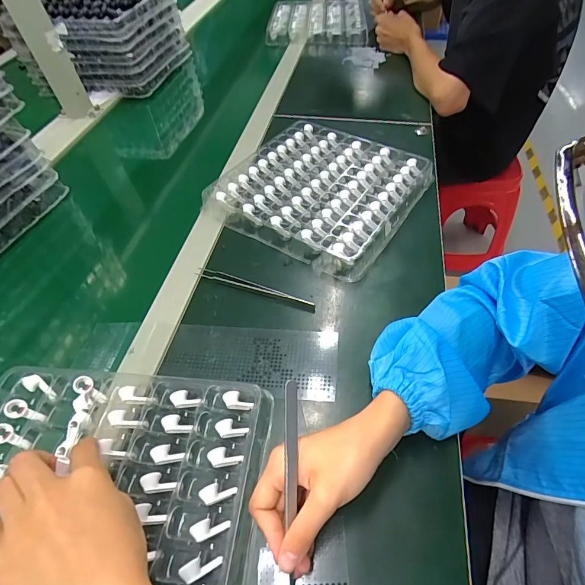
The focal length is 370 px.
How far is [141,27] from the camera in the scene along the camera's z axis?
2.574 ft

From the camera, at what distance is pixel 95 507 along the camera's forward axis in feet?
0.770

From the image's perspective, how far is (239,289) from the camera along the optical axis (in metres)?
0.449

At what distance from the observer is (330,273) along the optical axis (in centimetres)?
46.2

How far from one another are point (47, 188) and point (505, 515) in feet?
2.495

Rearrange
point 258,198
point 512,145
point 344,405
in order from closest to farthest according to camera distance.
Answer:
1. point 344,405
2. point 258,198
3. point 512,145

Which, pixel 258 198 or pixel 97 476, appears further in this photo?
pixel 258 198

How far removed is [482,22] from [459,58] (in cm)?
5.9

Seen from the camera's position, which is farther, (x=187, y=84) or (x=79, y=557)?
(x=187, y=84)

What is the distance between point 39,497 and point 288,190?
43.8 cm

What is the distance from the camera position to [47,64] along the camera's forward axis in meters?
0.699

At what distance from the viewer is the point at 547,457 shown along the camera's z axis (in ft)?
1.028

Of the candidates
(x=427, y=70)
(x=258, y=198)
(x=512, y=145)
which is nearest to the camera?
(x=258, y=198)

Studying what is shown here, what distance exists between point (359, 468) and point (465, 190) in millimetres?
1031

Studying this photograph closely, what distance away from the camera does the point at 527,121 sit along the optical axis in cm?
89.6

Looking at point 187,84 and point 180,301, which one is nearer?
point 180,301

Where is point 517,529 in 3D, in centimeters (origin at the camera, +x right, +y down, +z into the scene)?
(25.2, 26.5, 39.5)

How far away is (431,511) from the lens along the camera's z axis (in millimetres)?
295

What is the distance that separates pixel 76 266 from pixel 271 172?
0.375 m

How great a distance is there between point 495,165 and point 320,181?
2.418 ft

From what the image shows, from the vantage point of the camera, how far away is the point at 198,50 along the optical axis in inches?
78.71

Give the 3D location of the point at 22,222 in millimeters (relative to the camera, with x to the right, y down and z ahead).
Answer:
(-379, -98, 558)

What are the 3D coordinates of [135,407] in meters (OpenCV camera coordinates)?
(-0.143, 0.106, 0.355)
